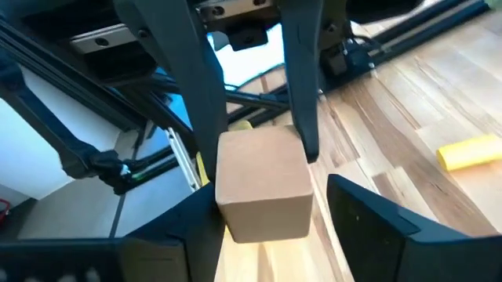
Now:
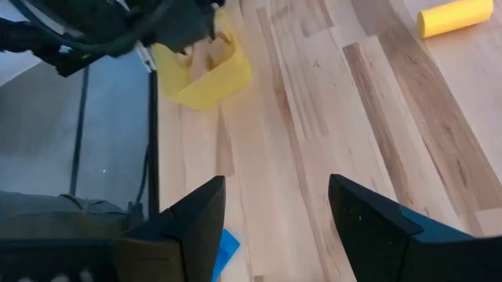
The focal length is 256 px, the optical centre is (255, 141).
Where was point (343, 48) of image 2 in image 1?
[373, 178]
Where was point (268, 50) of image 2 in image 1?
hidden
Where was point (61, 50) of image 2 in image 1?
[122, 172]
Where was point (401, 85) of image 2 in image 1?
[438, 216]
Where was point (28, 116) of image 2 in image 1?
[68, 221]
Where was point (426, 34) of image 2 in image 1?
[448, 167]
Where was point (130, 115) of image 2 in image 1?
hidden
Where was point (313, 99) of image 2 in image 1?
hidden
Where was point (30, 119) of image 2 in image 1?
[70, 224]
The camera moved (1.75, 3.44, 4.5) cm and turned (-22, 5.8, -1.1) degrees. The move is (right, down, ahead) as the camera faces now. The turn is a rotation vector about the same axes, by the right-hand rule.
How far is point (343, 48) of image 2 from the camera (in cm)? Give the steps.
In image 1: (373, 178)
Lens distortion: small
Corrected for the turn = (373, 178) rotated by (22, -5.8, 1.1) degrees = (345, 81)
Parallax in y = 81 − 48 = 33 px
Pixels from centre = 81 − 141 = -60 px
Depth = (focal length × move down − pixels from centre × move ahead) / parallax = (256 × 3.44 − (-60) × 4.5) / 33 = (880.64 − (-270)) / 33 = 1150.64 / 33 = 34.9 cm
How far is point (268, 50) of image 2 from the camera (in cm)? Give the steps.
In image 1: hidden, so can't triangulate
Estimated depth ≈ 39.2 cm
